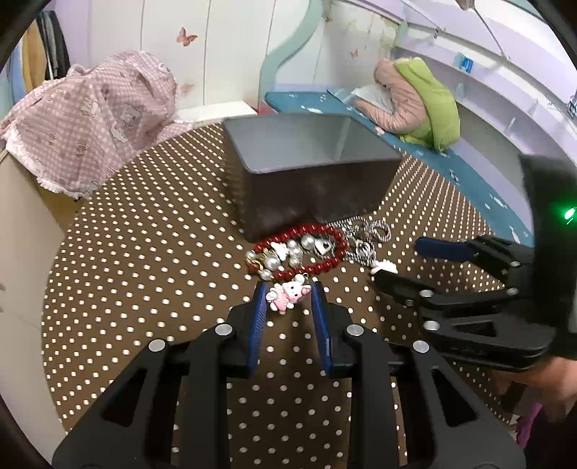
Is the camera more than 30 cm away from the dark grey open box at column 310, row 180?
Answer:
No
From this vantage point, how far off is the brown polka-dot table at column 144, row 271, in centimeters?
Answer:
14.3 cm
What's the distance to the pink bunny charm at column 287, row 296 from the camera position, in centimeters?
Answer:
12.6 cm
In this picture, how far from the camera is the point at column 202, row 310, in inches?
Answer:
5.2 in
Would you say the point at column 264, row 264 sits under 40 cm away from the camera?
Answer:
Yes
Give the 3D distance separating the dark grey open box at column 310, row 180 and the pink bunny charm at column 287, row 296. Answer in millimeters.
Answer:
78 mm
